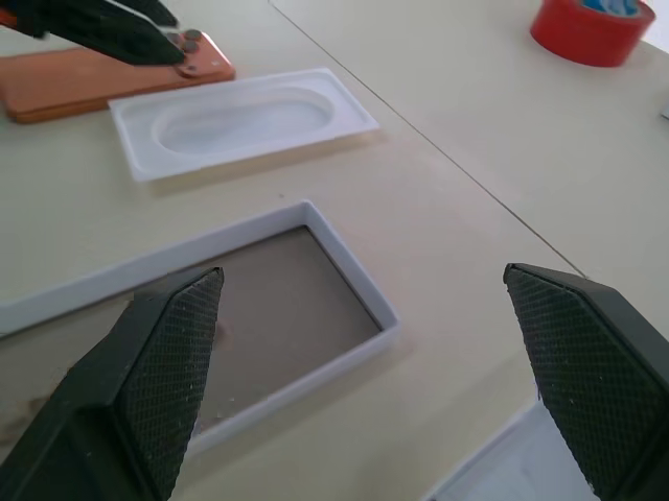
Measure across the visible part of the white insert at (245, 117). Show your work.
Real span ≈ 18.5 cm
Edge pixels: (121, 142), (353, 96)
Apparent span = sqrt((353 - 121)^2 + (142 - 96)^2) = 237 px
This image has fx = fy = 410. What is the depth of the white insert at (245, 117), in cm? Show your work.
Depth = focal length * real span / apparent span = 410 * 18.5 / 237 = 32.0 cm
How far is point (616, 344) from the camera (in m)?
0.06
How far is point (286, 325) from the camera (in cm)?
20.9
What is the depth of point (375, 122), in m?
0.33
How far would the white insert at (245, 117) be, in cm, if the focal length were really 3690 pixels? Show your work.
Depth = focal length * real span / apparent span = 3690 * 18.5 / 237 = 288.0 cm
